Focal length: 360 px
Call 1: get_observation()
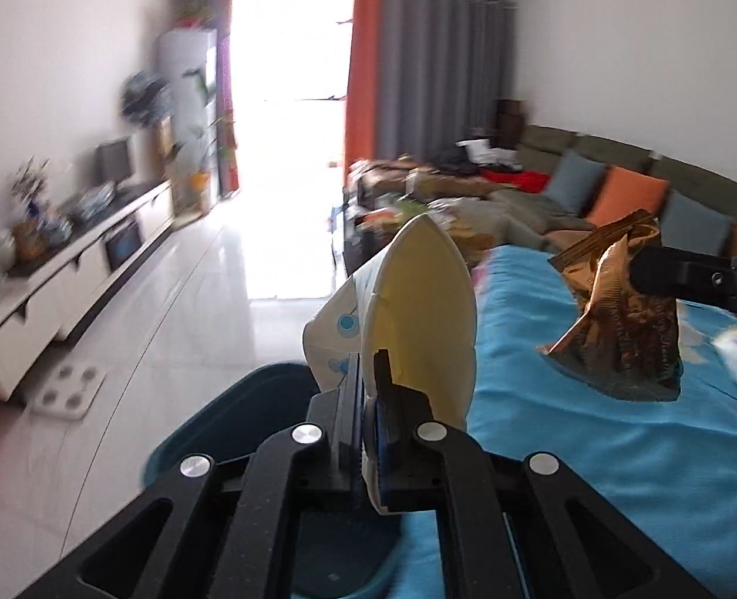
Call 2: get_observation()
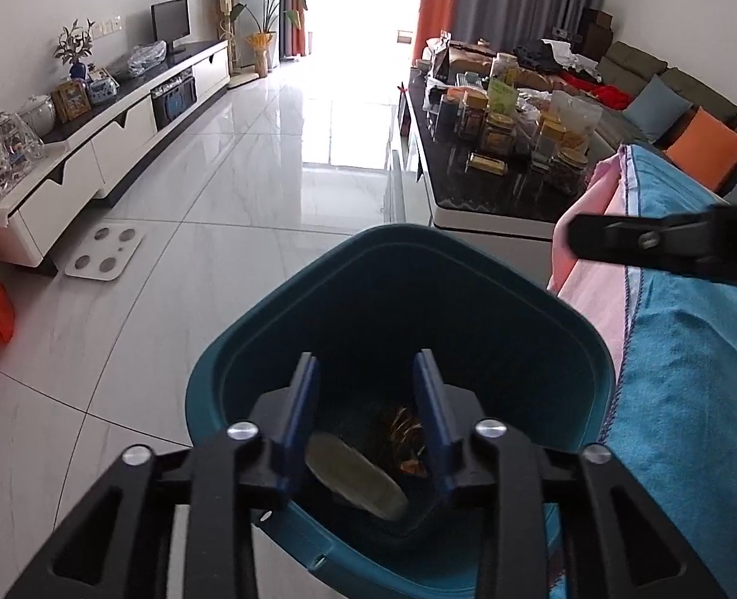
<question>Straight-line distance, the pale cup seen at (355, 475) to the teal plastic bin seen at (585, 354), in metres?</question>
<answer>0.18</answer>
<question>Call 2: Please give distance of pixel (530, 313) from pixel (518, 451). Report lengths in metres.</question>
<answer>0.16</answer>
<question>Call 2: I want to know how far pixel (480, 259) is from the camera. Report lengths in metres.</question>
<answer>0.22</answer>
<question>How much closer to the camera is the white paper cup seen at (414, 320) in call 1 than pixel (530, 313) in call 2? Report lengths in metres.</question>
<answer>0.10</answer>
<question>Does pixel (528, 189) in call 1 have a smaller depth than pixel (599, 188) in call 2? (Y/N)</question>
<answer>N</answer>
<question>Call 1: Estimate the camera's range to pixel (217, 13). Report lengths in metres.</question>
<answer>2.46</answer>
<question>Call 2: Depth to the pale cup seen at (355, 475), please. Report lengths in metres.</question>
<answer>0.25</answer>
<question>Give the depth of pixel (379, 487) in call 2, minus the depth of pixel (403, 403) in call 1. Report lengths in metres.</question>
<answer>0.15</answer>
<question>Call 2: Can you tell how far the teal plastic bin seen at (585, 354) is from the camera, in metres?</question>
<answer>0.19</answer>
